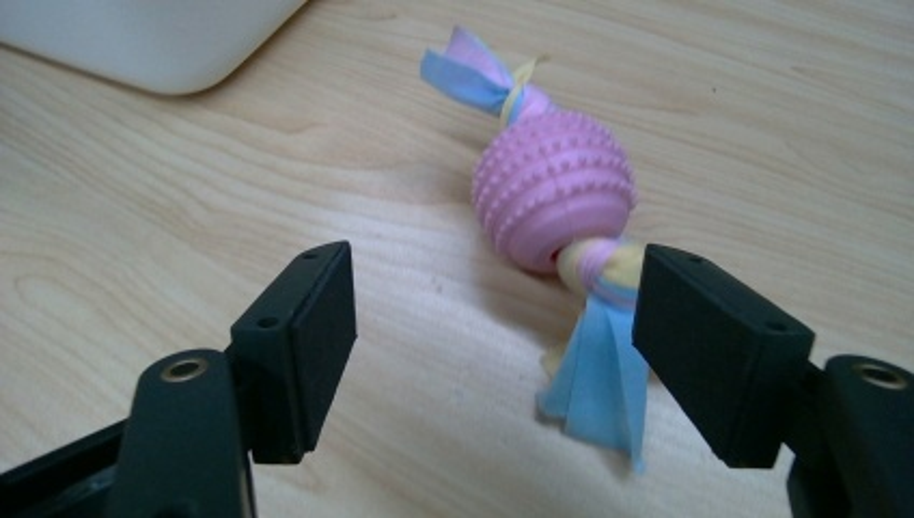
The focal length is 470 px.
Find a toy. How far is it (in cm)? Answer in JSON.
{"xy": [552, 184], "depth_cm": 14.6}
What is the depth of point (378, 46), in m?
0.264
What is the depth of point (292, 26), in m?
0.273
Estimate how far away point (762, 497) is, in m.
0.147
